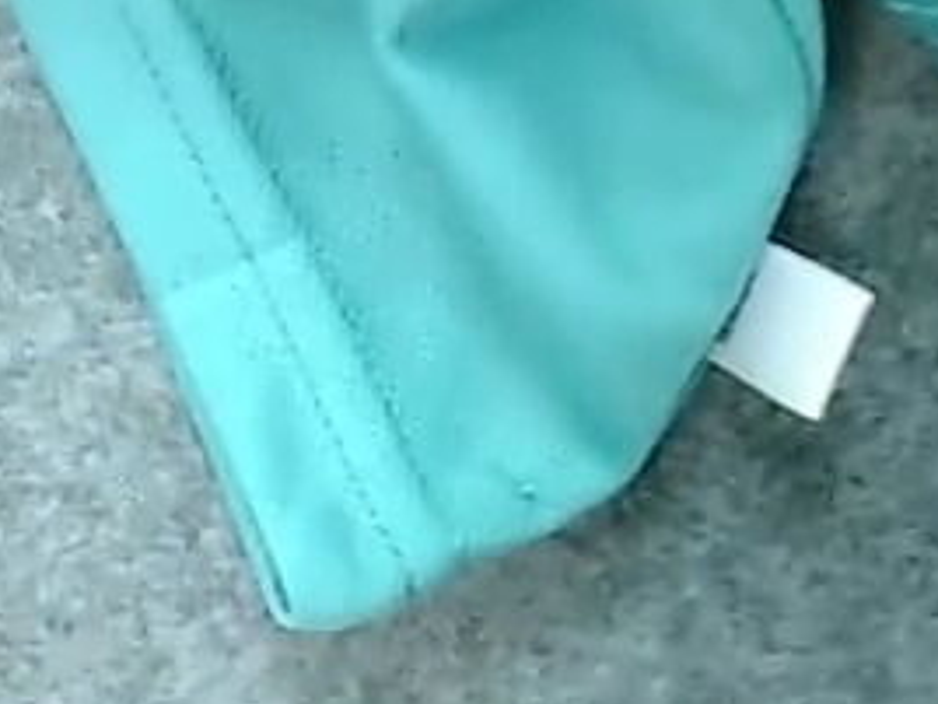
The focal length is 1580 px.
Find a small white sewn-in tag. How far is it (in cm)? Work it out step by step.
Pixel: (796, 330)
Edges: (763, 392), (827, 271)
Span in the image = √((827 − 763)² + (392 − 271)²) = 137 px
Physical span ≈ 1.3 cm
Distance from the camera = focal length × physical span ÷ span in the image = 1580 × 1.3 ÷ 137 = 15.0 cm
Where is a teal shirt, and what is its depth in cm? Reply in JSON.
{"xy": [428, 43], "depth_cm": 15.0}
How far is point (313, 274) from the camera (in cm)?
16.8
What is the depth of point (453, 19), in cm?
14.9
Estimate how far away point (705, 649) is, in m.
0.178
